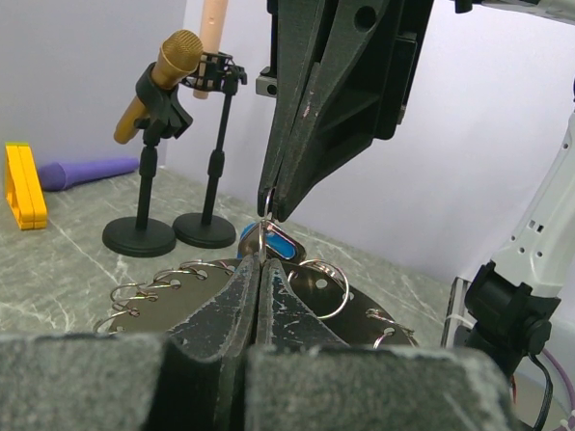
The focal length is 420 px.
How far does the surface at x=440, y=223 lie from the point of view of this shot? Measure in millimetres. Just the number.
783
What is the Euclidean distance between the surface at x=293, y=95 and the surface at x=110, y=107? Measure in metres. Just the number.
0.754
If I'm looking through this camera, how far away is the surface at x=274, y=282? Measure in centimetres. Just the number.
11.5
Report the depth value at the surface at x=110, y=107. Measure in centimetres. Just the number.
80.7
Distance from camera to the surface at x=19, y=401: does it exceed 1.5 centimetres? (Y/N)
Y
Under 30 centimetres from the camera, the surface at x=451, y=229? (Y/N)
N
